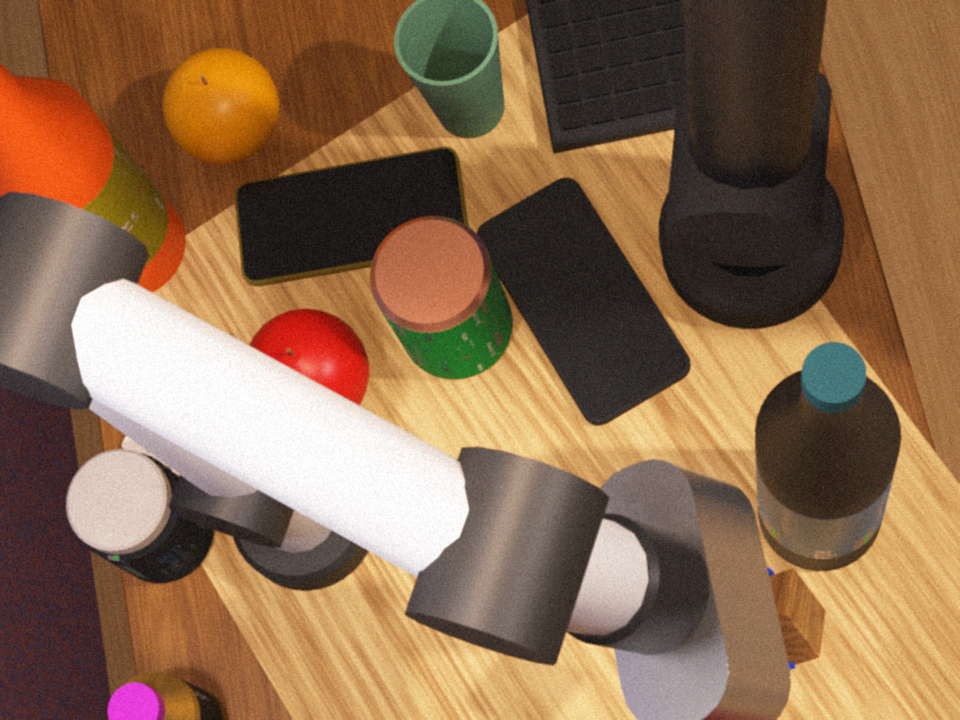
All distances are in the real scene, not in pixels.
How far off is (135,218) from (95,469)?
165 mm

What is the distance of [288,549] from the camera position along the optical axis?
1.178m

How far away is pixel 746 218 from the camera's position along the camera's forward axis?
1.063m

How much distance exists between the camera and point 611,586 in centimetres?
82.0

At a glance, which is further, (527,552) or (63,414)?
(63,414)

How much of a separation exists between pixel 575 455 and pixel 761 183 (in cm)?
24.6

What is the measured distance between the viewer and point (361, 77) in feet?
4.321

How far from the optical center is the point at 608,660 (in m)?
1.176

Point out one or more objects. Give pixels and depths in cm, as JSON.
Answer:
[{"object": "phone", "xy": [583, 302], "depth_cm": 123.7}]

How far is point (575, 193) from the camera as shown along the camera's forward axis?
1260mm

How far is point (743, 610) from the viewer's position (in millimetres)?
894

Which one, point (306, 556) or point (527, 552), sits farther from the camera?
point (306, 556)

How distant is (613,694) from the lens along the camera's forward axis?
117.0cm

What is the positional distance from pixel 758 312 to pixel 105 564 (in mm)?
937

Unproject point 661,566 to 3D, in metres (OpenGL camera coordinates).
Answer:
(0.080, -0.091, -0.845)

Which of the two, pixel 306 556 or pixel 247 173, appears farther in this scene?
pixel 247 173

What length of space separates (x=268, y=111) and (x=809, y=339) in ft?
1.258

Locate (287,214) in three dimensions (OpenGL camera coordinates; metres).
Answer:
(-0.129, 0.097, -1.286)
